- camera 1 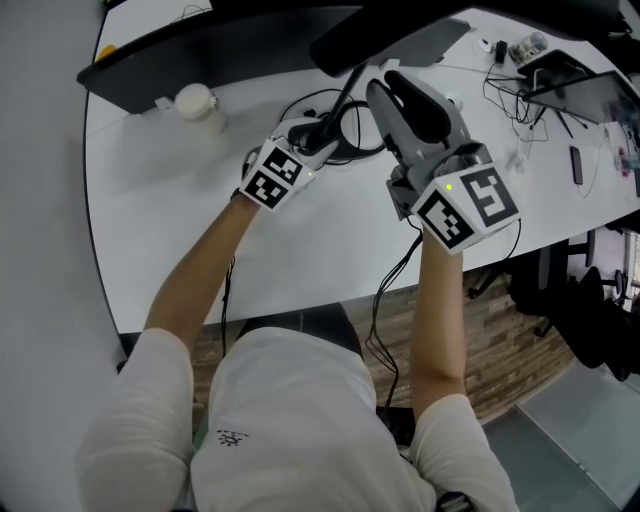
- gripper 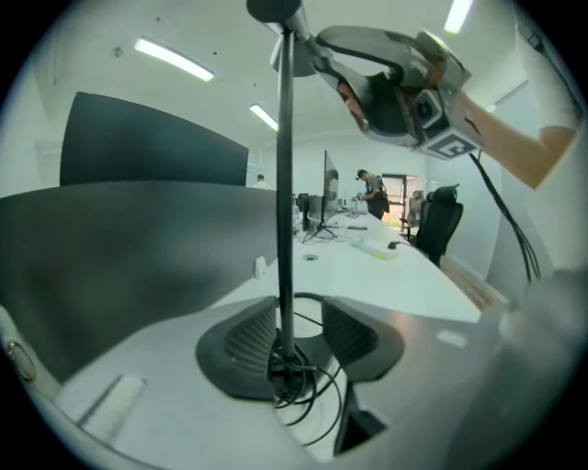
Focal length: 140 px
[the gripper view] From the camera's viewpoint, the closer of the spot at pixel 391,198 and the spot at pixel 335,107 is the spot at pixel 335,107.
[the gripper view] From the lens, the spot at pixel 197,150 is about 0.35 meters away.
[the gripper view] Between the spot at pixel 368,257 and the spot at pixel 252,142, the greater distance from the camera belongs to the spot at pixel 252,142.
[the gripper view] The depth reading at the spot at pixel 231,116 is 2.98 meters.
